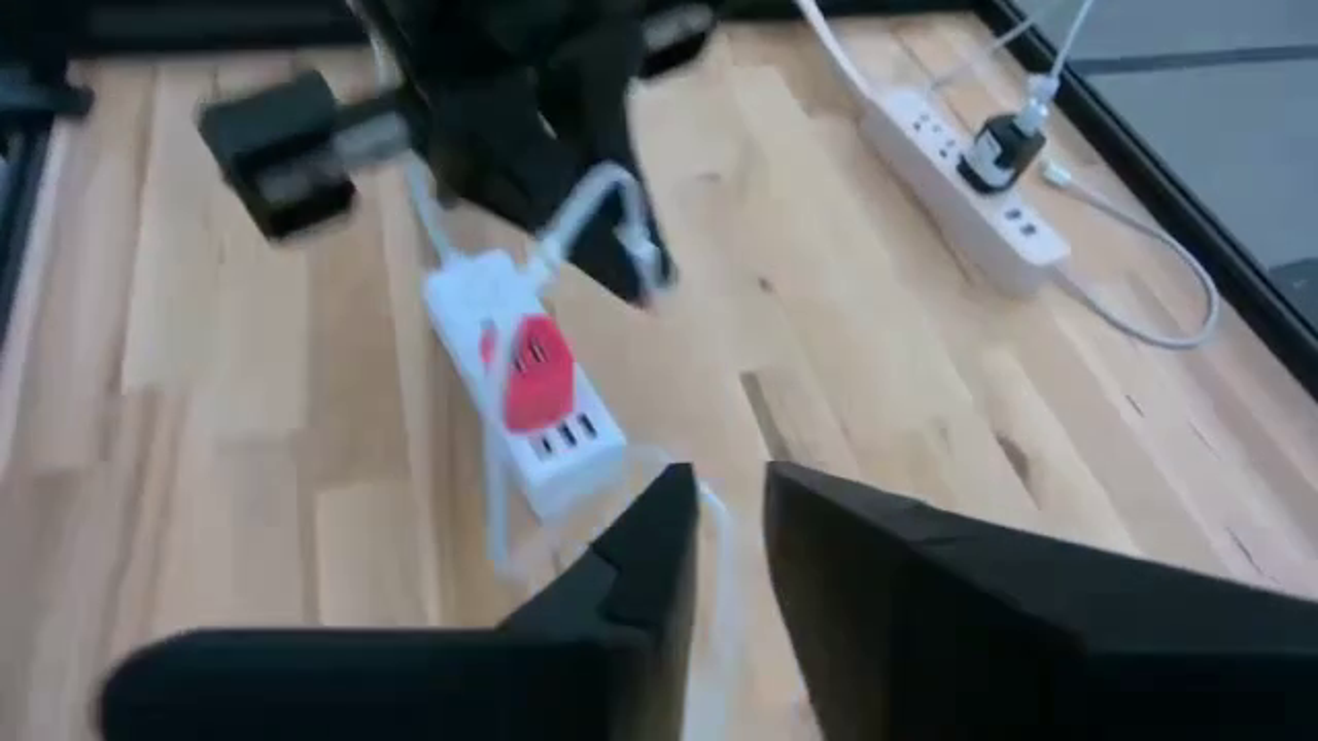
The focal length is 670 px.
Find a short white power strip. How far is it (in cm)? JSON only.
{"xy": [991, 225], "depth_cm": 42.1}
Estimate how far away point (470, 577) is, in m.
0.301
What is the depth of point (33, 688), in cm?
25.9
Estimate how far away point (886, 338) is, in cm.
40.4
